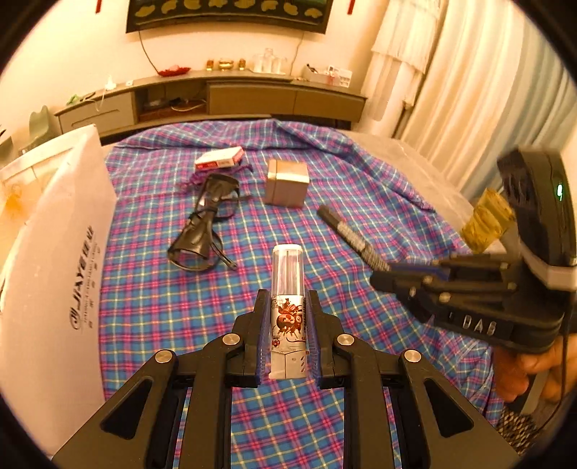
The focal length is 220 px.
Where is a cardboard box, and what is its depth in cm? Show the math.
Position in the image: (287, 179)
Opposite edges: (285, 206), (290, 161)
Span in the image = sqrt((290 - 285)^2 + (206 - 161)^2) = 45 px
Actual span: about 5.7 cm
Depth = focal length * actual span / span in the image = 220 * 5.7 / 45 = 27.9 cm
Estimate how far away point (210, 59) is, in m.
1.132
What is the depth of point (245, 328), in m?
0.089
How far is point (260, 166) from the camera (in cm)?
34.4
